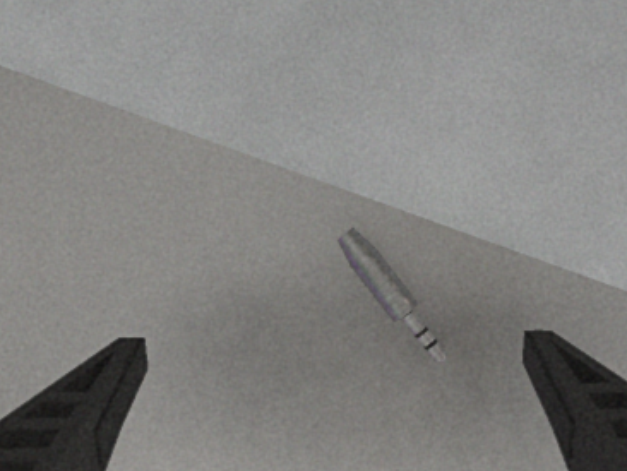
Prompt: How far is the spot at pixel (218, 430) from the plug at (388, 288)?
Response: 5.5 cm

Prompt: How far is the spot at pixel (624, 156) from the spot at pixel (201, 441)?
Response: 12.4 cm

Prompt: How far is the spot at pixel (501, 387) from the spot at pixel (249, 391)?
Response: 6.1 cm

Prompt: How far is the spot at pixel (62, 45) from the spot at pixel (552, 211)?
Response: 13.0 cm

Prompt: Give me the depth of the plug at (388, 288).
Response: 17.4 cm

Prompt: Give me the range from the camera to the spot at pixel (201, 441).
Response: 18.6 cm

